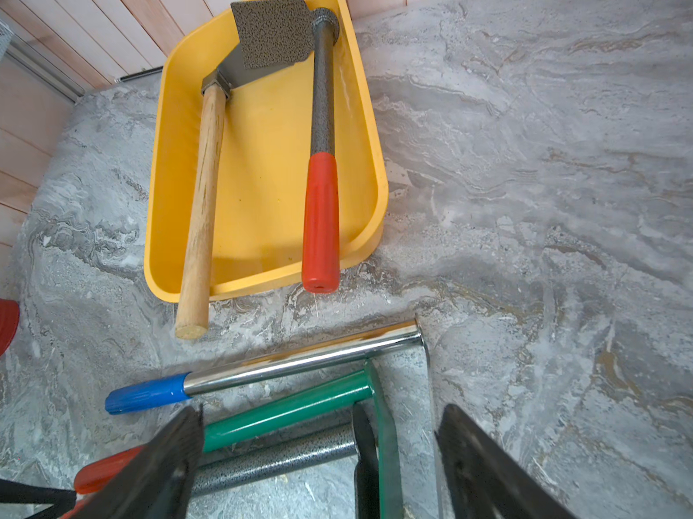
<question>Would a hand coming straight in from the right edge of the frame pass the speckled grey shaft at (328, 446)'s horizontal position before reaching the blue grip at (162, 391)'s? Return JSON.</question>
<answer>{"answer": "yes"}</answer>
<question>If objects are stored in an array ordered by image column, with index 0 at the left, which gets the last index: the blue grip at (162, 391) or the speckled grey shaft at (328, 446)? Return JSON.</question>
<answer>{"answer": "the speckled grey shaft"}</answer>
